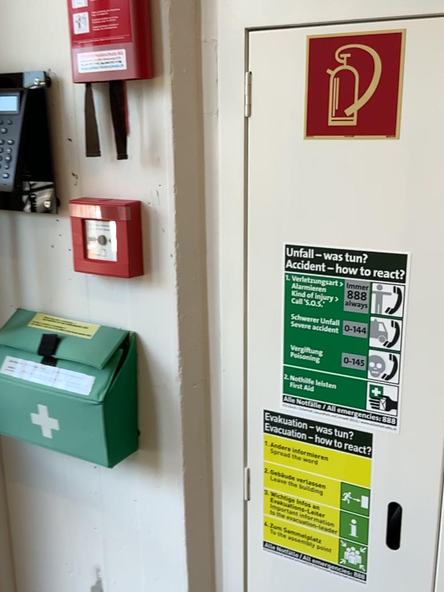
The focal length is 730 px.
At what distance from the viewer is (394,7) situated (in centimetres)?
102

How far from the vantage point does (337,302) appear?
1.16 m

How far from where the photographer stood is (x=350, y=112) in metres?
1.08

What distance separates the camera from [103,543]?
1.54 meters

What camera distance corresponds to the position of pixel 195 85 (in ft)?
3.92

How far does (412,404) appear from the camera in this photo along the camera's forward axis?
113 centimetres

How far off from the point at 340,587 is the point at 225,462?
0.30 m

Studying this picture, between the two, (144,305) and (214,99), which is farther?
(144,305)

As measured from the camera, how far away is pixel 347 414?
47.3 inches

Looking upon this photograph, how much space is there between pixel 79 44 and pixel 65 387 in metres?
0.61

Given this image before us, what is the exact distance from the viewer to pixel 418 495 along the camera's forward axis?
3.83 feet

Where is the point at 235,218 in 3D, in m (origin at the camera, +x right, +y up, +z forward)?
(0.02, 0.13, 1.22)

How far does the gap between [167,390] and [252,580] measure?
0.41 m

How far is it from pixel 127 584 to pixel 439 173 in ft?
3.48

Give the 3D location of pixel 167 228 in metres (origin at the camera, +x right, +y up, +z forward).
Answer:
(-0.09, 0.12, 1.25)

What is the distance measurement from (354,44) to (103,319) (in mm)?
673

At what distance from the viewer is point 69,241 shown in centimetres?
139

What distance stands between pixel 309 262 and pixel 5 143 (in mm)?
592

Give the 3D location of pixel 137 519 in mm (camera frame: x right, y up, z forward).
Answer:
(-173, -456, 1465)
